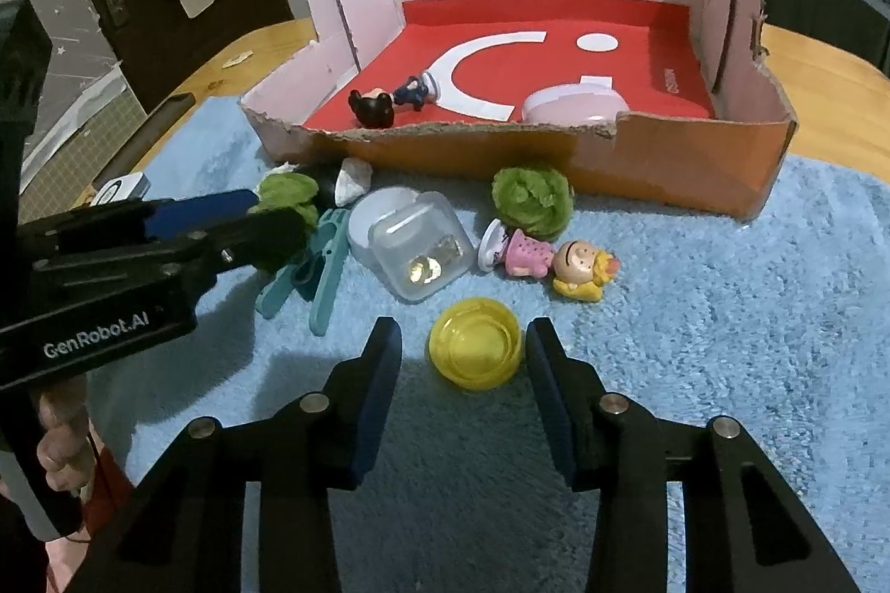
To wedge a folded napkin into the gap between the yellow cap @ 476,338 and the teal clip, which side of the yellow cap @ 476,338 should it go against, from the camera's view: left or right?
Left.

After releasing the figurine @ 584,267, which way in the camera image should the wrist move to get to the teal clip, left or right?
Left.

If x were measured rightward from the left edge, which of the cardboard box @ 714,164 and the image centre would have the higher x, the object or the centre?
The object.

